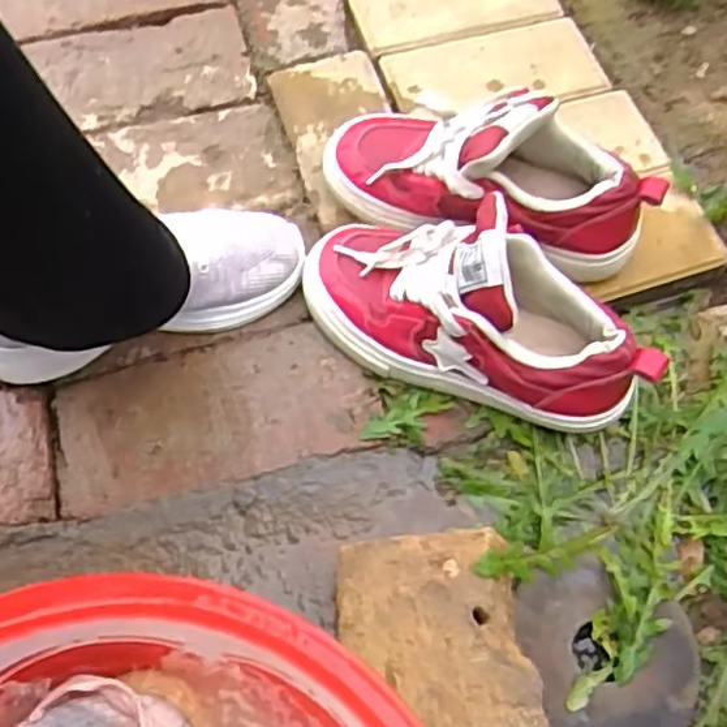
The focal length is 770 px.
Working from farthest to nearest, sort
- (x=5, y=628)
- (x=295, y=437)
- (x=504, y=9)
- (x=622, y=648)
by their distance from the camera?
(x=504, y=9)
(x=295, y=437)
(x=622, y=648)
(x=5, y=628)

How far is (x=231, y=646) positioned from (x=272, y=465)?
15.3 centimetres

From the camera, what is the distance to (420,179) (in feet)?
1.848

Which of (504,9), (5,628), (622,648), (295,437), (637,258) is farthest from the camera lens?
(504,9)

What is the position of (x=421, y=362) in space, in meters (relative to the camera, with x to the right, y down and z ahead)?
(0.041, 0.000, 0.539)

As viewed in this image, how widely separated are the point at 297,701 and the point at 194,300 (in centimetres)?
28.2

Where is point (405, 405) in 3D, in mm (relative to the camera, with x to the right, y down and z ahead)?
(31, 31, 557)

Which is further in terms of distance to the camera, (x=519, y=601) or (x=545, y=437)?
(x=545, y=437)

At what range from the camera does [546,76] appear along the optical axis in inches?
27.25

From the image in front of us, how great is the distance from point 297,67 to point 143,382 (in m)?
0.319

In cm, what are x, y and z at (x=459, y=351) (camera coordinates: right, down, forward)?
(6.5, -0.8, 52.1)

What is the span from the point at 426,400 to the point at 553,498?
111 mm

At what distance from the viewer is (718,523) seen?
1.689ft

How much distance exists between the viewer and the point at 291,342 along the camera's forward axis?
0.587 metres

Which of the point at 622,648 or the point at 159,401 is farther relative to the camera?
the point at 159,401

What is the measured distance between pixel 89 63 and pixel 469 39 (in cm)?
34.7

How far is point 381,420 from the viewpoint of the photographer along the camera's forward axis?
55.1 centimetres

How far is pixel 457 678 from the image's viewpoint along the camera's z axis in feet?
1.409

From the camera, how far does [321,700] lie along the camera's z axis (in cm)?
39.9

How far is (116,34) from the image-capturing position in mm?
705

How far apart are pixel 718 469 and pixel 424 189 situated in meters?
0.288

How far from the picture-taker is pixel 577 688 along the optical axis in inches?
18.32
